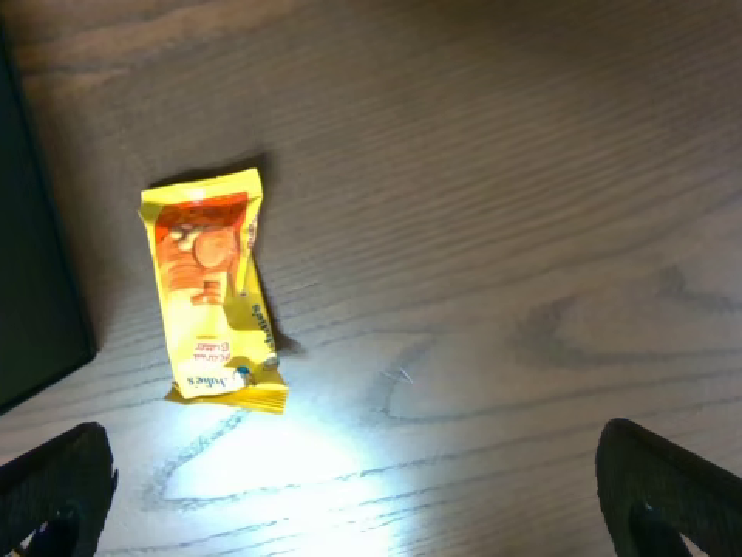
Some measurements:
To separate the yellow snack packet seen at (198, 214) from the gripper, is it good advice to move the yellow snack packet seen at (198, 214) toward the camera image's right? no
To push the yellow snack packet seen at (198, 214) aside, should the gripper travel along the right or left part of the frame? left
